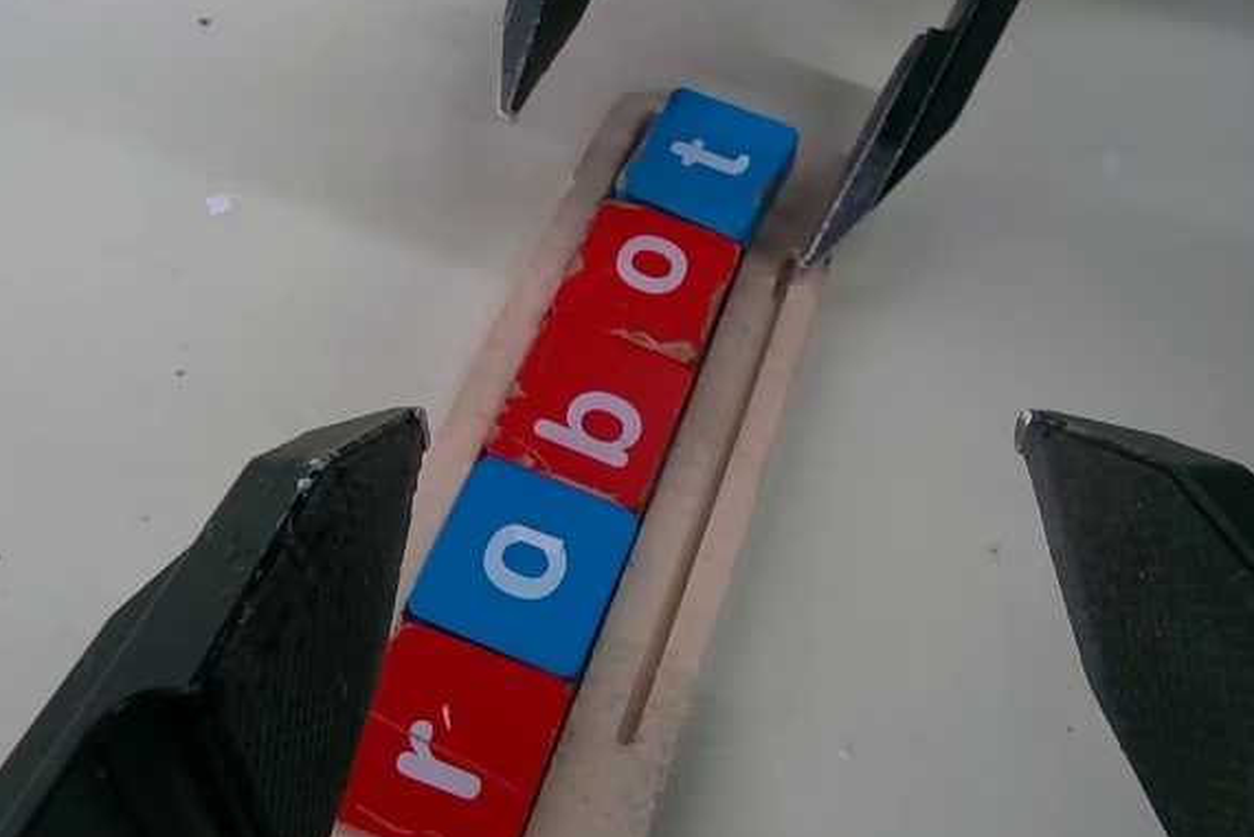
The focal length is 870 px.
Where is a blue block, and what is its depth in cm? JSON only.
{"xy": [525, 561], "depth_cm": 15.1}
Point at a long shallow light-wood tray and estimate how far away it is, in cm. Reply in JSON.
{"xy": [589, 824], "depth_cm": 13.8}
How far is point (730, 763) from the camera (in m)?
0.148
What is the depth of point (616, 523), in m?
0.156
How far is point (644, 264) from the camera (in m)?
0.179
